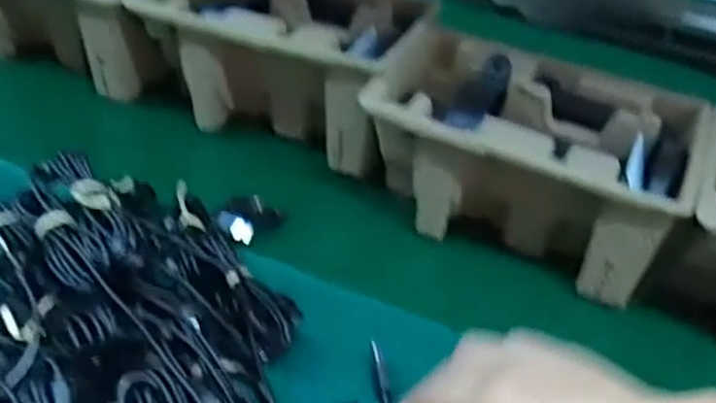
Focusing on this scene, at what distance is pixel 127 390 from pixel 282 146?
13.10 inches

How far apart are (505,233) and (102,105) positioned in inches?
15.31

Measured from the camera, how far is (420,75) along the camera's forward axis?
0.605m

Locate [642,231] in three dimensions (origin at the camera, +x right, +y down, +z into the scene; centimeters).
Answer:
(18.3, 1.9, 48.3)

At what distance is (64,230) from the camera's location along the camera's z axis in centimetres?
41.4

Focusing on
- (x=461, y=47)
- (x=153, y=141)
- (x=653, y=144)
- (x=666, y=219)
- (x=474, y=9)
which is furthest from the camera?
(x=474, y=9)

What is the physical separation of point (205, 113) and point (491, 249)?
0.266m

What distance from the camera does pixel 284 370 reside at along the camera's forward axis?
0.454 metres

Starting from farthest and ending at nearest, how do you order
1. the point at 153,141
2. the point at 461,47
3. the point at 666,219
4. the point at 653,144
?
the point at 153,141
the point at 461,47
the point at 653,144
the point at 666,219

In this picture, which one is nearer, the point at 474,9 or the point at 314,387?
the point at 314,387

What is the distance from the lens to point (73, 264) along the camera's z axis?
1.320ft

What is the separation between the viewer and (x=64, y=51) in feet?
2.247

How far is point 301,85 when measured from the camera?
0.598 meters

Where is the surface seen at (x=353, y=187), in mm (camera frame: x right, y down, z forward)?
(-4, -11, 623)

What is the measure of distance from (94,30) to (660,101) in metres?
0.454

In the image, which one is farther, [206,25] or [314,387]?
[206,25]

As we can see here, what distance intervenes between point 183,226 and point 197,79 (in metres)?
0.168

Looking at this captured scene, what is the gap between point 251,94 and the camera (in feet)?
2.094

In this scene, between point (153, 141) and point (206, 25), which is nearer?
point (206, 25)

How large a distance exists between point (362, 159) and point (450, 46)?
115 mm

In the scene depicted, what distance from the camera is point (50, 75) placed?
71.3 centimetres

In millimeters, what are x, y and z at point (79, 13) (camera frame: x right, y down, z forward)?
(-231, -156, 621)

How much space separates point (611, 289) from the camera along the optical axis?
526 mm
